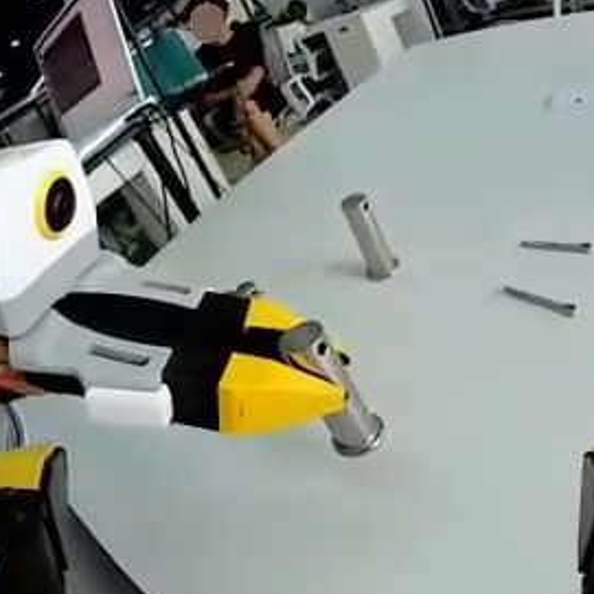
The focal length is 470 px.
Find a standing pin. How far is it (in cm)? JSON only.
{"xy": [362, 235], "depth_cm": 32.8}
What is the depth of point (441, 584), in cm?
14.7
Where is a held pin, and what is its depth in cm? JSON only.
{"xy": [351, 419], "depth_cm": 18.5}
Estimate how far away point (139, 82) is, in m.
0.65
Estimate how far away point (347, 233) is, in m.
0.43
